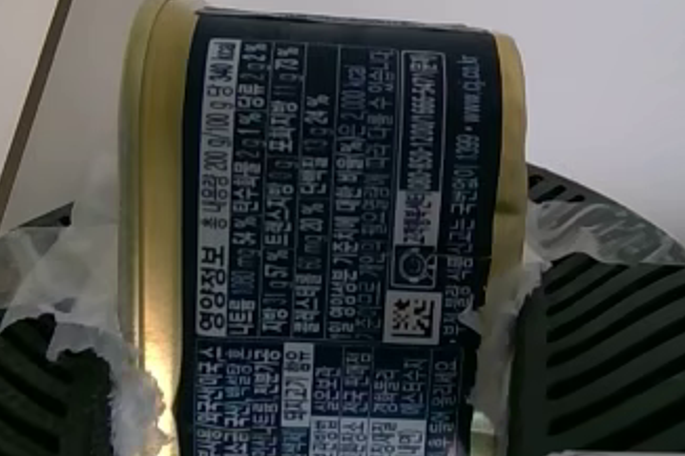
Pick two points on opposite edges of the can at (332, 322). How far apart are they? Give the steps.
Real size ≈ 4.1 cm
Edges: (122, 322), (461, 322)
Apparent size = 461 − 122 = 339 px
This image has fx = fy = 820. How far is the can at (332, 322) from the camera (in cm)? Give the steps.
Depth = focal length × real size ÷ apparent size = 820 × 4.1 ÷ 339 = 9.9 cm
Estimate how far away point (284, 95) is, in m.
0.097
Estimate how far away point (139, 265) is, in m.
0.098
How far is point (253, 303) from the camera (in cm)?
9.9
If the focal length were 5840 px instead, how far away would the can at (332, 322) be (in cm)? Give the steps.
Depth = focal length × real size ÷ apparent size = 5840 × 4.1 ÷ 339 = 70.6 cm
